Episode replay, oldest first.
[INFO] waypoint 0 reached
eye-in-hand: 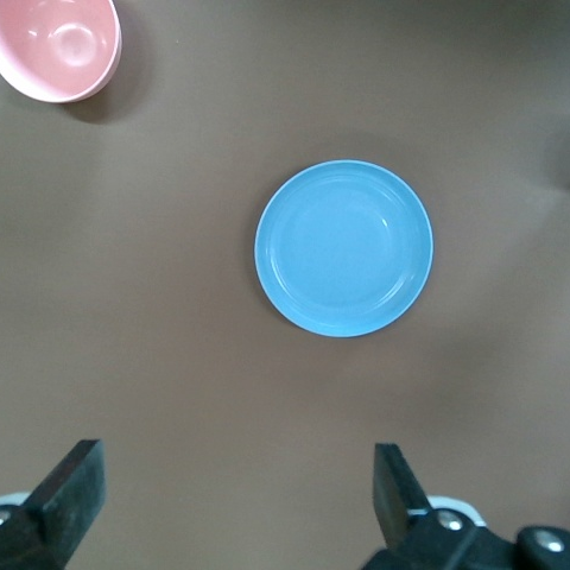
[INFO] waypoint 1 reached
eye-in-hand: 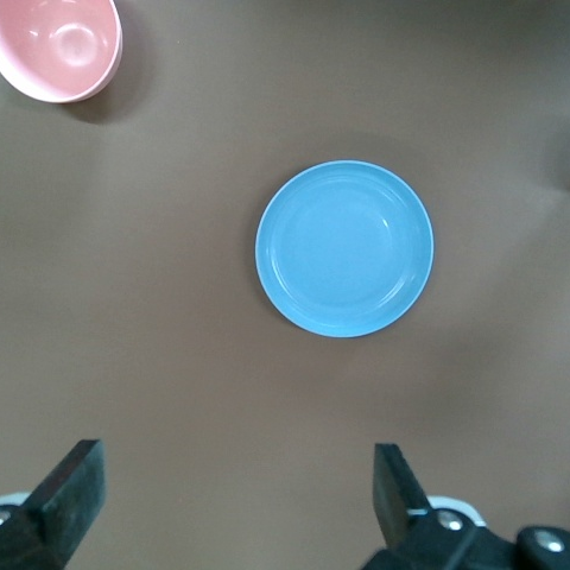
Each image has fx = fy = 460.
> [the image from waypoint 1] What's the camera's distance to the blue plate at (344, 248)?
53.3 cm
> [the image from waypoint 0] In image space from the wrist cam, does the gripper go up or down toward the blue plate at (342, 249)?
Up
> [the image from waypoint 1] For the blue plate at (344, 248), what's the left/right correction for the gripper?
9.7 cm to the right
